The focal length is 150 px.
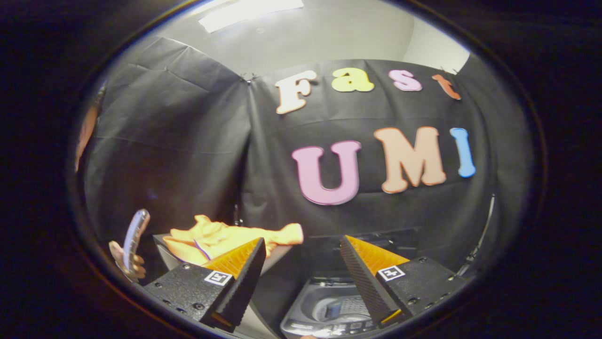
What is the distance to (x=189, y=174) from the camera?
52.4 cm

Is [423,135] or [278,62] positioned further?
[278,62]

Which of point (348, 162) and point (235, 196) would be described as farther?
point (235, 196)

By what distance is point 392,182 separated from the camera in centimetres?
50.1

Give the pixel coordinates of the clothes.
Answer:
(226, 240)

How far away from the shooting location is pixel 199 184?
1.860 ft

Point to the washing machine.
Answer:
(329, 308)

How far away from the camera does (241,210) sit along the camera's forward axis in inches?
28.49

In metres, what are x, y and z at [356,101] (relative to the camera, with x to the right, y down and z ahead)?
(0.223, -0.367, 0.572)

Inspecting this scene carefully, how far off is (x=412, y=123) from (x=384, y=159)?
0.769 feet

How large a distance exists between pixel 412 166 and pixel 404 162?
41 millimetres

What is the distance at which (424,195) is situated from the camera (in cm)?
45.2

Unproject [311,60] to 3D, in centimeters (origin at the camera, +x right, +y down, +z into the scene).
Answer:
(4.1, -87.9, 74.0)

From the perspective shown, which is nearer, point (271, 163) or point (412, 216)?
point (412, 216)

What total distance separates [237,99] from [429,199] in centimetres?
113.0

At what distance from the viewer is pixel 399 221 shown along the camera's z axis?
1.575 ft

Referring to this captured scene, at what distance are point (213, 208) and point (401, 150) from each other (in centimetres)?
84.8

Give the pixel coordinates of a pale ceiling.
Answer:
(305, 33)

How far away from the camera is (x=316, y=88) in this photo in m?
0.65

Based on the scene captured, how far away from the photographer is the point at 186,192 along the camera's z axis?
0.51 metres
